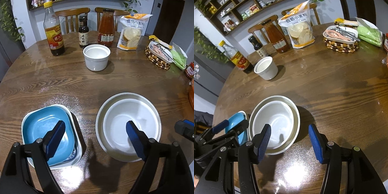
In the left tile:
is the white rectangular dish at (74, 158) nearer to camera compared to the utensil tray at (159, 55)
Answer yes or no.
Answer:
Yes
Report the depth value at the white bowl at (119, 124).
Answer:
8.4 inches
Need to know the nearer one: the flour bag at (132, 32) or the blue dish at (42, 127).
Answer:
The blue dish
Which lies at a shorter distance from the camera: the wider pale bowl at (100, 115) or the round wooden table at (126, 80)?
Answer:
The wider pale bowl
